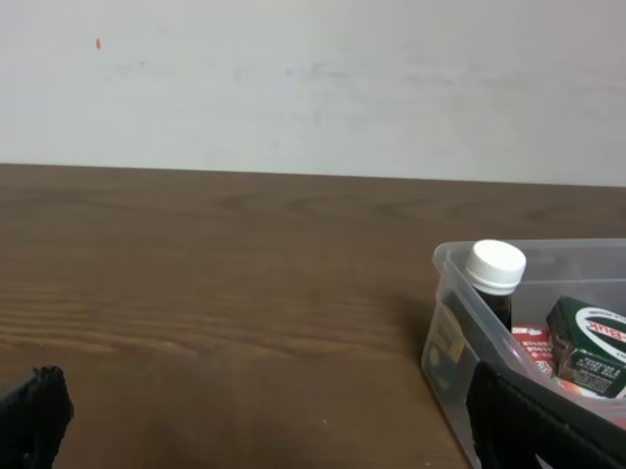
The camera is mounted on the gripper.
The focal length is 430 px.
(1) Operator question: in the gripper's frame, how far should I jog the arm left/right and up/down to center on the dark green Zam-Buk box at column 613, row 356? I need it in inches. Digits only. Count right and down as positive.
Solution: [8.2, 4.0]
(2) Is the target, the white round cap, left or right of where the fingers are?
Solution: right
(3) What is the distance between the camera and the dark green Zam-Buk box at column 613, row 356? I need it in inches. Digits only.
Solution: 9.7
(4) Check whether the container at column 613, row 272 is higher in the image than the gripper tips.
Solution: Yes
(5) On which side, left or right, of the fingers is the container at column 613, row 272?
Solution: right
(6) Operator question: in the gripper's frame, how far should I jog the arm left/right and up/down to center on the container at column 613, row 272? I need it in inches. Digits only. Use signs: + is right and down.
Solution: [10.3, 3.5]
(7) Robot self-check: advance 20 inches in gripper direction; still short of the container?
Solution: No
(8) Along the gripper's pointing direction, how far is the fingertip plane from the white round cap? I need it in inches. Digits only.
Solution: 5.4
